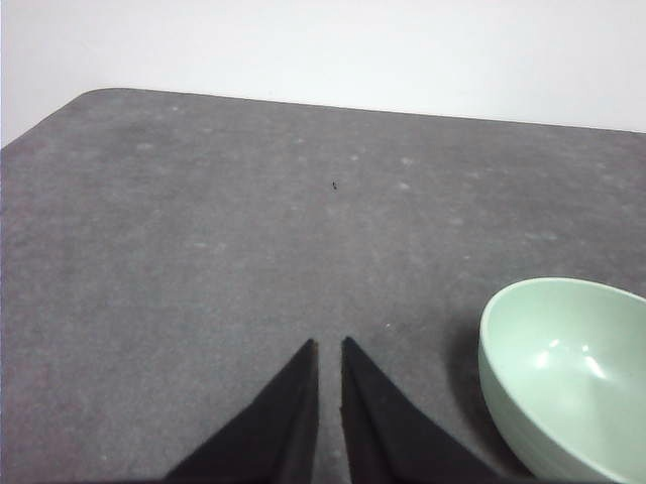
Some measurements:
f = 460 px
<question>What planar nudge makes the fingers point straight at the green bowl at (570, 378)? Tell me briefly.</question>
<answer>5.8 inches to the right and 4.2 inches down, roughly.</answer>
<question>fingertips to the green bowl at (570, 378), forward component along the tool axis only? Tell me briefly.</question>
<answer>5.2 inches more.</answer>
